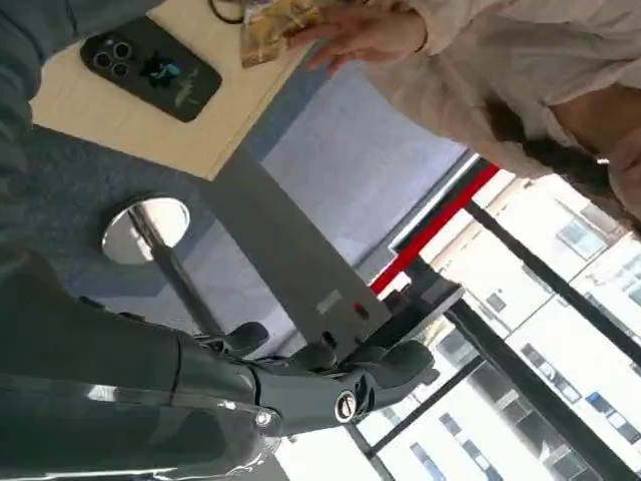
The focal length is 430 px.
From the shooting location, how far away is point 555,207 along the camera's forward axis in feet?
10.864

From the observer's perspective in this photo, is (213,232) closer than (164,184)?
No

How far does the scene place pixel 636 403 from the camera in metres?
2.681

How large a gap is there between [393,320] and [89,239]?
112.1 cm

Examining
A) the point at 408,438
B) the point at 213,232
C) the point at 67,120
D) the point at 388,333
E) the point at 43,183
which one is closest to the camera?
the point at 67,120

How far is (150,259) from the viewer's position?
172.1cm

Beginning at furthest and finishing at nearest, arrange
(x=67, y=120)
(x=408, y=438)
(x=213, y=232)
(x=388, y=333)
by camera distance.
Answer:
(x=408, y=438) → (x=213, y=232) → (x=388, y=333) → (x=67, y=120)

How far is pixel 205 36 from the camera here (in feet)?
1.583

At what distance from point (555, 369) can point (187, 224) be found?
262.7cm

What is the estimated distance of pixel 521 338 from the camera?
10.140 feet

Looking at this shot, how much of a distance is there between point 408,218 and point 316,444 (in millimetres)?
1845

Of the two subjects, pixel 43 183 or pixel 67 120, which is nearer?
pixel 67 120

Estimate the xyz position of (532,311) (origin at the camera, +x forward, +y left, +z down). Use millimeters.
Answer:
(3083, -1505, 504)

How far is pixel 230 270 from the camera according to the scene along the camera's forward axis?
2.195m

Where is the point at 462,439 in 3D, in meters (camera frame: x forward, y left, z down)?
(3.106, -1.020, 1.435)

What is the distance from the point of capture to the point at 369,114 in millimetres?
2060

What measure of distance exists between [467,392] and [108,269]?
2.570 m

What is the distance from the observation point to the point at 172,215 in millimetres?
1647

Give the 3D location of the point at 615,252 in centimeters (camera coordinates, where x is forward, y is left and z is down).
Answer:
(303.8, -206.6, 8.2)

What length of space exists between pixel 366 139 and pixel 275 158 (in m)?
0.558

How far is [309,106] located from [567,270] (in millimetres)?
2407

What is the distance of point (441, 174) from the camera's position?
309.6cm

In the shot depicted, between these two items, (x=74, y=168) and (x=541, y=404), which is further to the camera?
(x=541, y=404)
